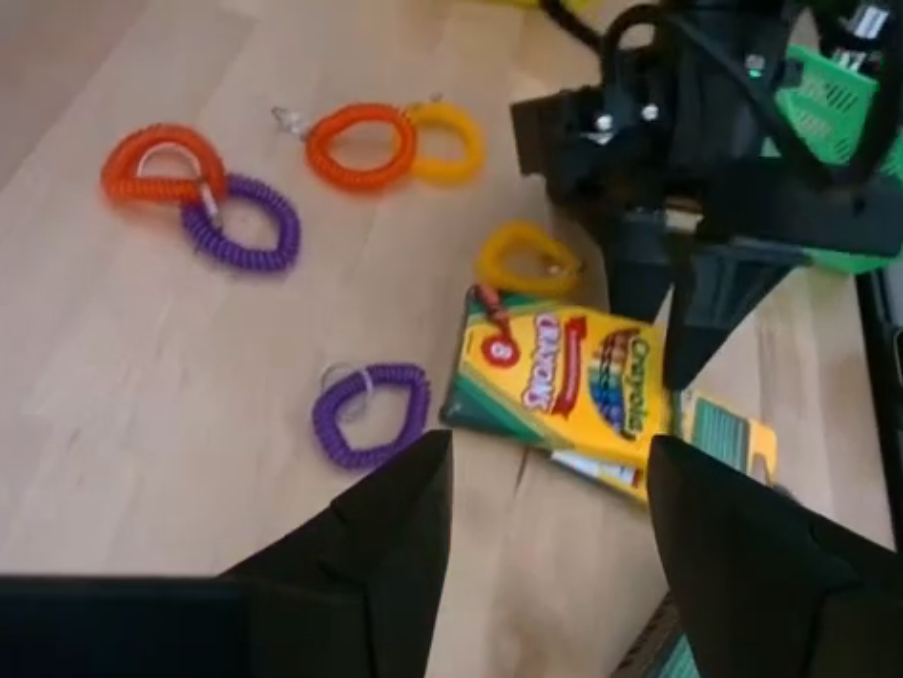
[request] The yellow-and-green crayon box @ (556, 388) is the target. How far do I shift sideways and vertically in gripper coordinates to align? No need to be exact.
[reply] 2 cm right; 6 cm down.
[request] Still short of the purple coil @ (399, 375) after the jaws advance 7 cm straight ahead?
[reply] yes
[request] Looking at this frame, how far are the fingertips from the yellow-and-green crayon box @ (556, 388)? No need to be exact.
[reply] Roughly 17 cm.
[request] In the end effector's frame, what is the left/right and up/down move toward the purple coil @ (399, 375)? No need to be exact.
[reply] 5 cm left; 5 cm down.
